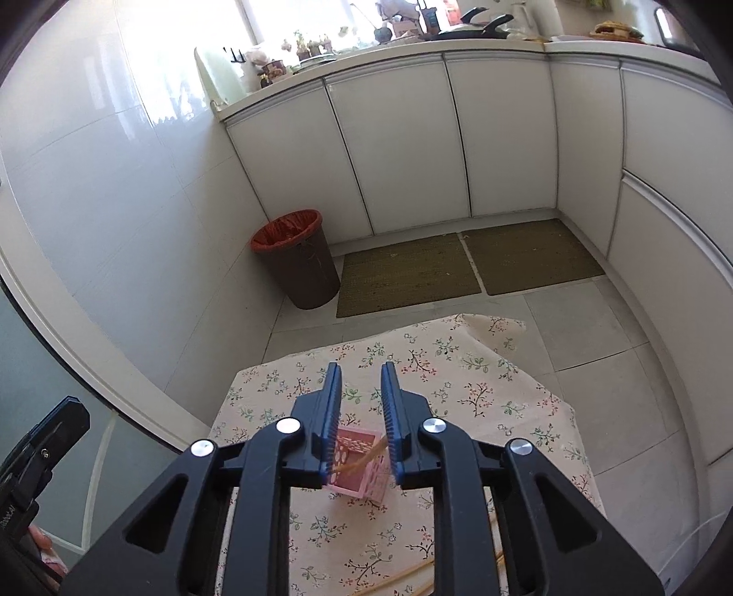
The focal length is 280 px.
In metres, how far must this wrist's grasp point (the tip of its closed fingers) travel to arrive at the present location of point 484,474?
0.076

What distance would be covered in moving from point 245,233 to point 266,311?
0.964ft

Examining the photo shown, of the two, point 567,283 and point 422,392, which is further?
point 567,283

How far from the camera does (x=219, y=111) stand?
2.450 feet

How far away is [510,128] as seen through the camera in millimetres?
758

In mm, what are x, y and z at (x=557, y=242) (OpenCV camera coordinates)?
(781, -238, 909)

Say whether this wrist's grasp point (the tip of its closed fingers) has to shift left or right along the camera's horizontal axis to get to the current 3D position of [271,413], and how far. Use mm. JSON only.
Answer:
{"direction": "left", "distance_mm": 156}

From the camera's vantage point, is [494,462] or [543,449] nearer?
[494,462]

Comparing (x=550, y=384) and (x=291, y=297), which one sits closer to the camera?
(x=550, y=384)

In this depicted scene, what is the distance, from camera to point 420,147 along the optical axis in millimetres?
861

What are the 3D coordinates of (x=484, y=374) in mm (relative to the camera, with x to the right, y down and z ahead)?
(185, 108, 390)

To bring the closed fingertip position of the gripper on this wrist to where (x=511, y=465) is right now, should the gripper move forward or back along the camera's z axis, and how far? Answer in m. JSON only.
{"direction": "back", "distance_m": 0.071}

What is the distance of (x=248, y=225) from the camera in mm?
948

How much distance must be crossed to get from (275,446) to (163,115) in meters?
0.900

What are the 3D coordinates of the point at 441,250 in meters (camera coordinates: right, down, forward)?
(0.317, -0.205, 1.071)

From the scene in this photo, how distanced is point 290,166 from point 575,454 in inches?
44.06

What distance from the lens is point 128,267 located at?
0.452 meters

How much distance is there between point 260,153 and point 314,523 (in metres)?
1.085

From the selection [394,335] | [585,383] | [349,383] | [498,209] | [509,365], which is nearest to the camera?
[509,365]

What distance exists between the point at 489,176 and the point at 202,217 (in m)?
0.991

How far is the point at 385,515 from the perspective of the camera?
285 mm

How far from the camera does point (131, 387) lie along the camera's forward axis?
12.89 inches

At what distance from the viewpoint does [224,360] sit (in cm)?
73.2

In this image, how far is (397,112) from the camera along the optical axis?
0.777 metres

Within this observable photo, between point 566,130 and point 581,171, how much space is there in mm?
163

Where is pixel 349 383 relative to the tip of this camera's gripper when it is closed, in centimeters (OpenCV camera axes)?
(-2.0, 9.3, 31.5)

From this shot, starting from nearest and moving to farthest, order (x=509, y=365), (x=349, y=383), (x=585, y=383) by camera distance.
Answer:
1. (x=509, y=365)
2. (x=349, y=383)
3. (x=585, y=383)
